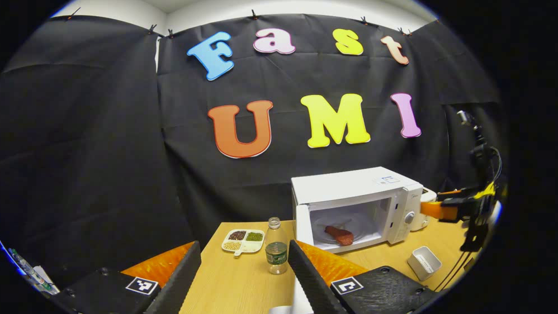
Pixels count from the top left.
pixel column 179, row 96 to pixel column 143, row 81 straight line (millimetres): 213
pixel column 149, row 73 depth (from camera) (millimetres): 616
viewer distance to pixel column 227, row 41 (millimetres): 745
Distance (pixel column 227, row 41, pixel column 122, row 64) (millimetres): 557
